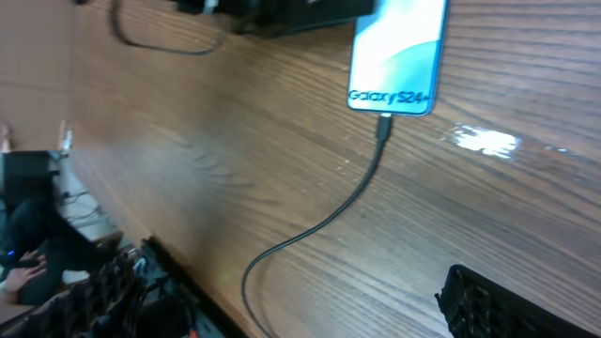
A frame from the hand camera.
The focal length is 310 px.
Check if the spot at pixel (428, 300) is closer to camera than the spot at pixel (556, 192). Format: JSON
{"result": false}

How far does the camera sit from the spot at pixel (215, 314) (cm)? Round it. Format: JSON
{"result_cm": 43}

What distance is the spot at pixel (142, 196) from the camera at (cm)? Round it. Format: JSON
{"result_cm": 55}

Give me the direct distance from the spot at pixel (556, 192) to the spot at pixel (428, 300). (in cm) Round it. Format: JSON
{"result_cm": 13}

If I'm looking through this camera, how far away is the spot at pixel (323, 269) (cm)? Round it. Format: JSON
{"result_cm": 33}

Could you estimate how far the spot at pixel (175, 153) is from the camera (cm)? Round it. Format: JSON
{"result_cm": 47}

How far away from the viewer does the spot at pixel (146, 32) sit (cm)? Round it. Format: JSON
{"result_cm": 49}

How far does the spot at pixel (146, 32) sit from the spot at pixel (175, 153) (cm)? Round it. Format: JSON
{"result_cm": 20}

